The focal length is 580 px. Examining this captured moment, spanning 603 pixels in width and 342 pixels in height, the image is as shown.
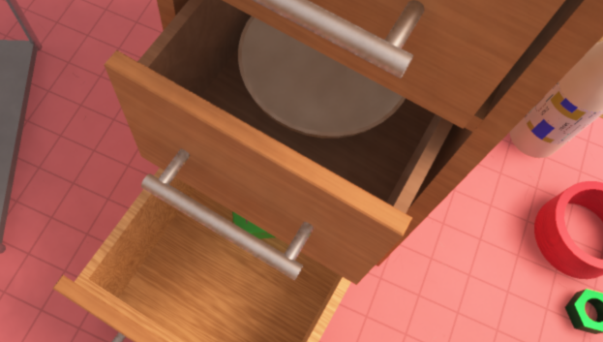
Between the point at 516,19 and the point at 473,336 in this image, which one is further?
the point at 473,336

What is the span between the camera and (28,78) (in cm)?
64.7

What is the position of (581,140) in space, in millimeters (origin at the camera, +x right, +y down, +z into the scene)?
(329, -36, 694)

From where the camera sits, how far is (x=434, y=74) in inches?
11.29

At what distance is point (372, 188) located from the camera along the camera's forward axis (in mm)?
460

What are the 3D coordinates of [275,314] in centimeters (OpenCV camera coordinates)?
(-2.6, 14.0, 56.8)

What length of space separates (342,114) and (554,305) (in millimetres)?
327

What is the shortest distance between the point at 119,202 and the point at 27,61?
7.94 inches

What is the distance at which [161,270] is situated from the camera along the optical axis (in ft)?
1.880

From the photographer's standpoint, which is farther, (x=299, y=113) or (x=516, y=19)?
(x=299, y=113)

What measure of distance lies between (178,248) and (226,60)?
8.13 inches

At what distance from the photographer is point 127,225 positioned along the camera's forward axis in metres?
0.477

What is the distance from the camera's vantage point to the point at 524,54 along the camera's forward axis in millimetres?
303

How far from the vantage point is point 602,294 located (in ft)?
1.985

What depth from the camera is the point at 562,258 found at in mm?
609

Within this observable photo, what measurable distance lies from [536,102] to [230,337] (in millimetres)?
380
